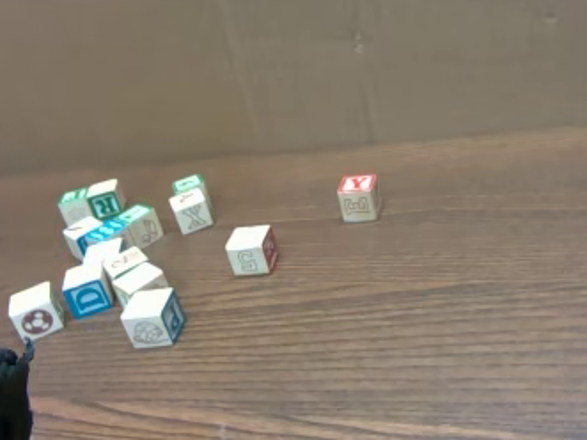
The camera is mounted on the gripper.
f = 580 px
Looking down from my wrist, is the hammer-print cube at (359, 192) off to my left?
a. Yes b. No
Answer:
b
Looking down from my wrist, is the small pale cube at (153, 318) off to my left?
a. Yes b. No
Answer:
a
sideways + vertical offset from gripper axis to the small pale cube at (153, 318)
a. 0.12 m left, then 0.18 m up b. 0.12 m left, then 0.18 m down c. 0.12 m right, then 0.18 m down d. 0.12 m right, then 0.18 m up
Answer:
b
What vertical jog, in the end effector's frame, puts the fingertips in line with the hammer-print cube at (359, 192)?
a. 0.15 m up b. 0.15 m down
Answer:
b
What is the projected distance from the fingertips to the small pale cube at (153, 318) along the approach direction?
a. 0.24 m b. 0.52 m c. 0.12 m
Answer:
a
